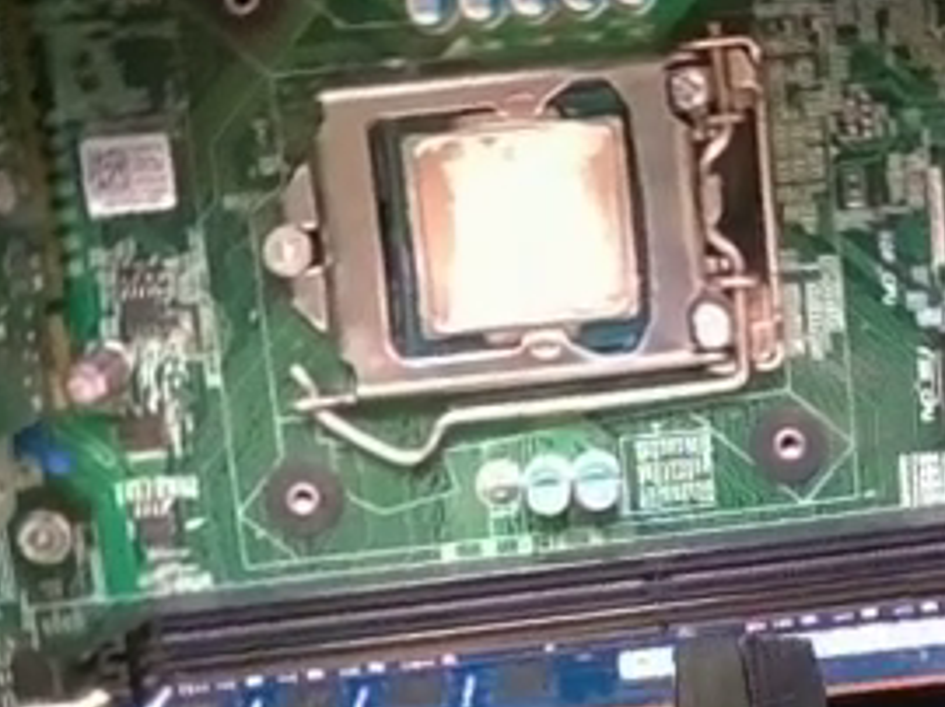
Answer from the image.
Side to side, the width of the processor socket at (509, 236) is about 51 millimetres.
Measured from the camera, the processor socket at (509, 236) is 204 millimetres away.
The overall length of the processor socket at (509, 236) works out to 73 millimetres.
